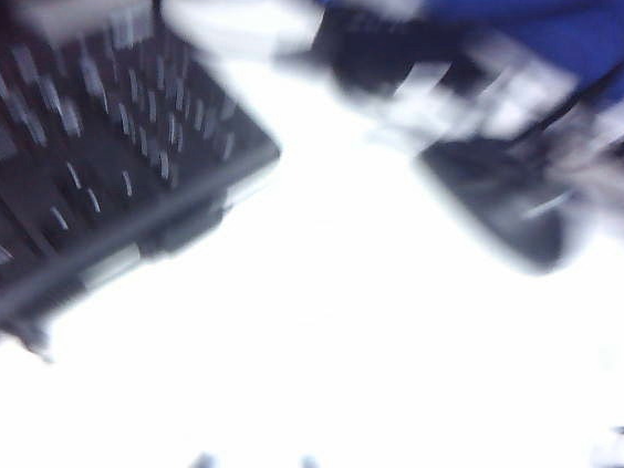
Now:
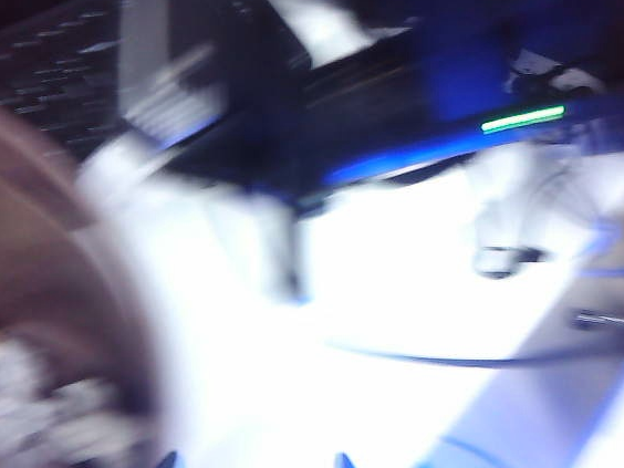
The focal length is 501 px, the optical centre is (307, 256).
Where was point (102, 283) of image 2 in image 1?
out of view
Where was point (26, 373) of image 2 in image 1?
out of view
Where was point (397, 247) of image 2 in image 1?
[420, 454]
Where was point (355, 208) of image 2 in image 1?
[330, 379]
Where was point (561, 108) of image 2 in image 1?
moved
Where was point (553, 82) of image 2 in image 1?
moved
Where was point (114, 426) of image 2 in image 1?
out of view
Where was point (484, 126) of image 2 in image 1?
moved
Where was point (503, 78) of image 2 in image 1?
moved
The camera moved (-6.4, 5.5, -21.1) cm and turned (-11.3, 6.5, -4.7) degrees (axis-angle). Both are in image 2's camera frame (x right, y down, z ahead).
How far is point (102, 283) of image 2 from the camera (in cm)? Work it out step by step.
Same point in image 1: out of view, so can't triangulate
Depth ~ 38.0 cm
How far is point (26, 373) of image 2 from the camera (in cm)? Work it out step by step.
Same point in image 1: out of view, so can't triangulate
Depth ~ 32.2 cm
